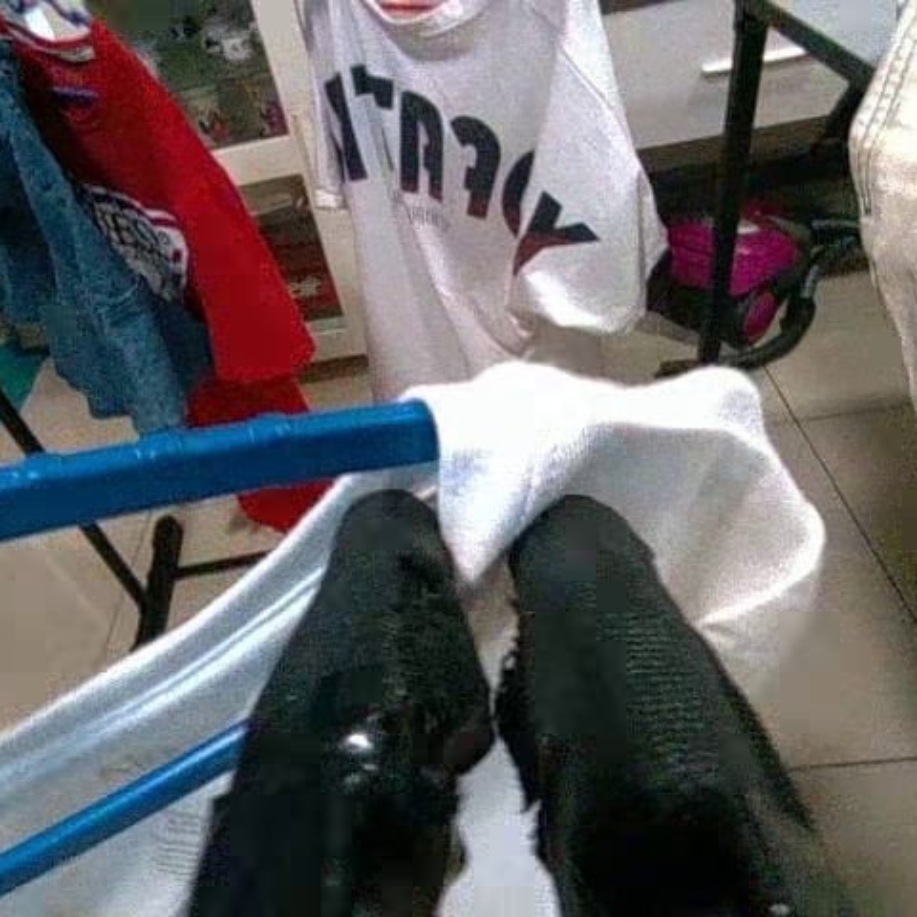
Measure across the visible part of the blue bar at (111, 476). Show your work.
Physical size ≈ 1.1 cm
Endpoints: (106, 449), (120, 515)
Size in the image = √((120 - 106)² + (515 - 449)²) = 67 px
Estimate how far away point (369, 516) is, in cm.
8.4
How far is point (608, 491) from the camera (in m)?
0.103
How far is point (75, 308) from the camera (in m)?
0.682
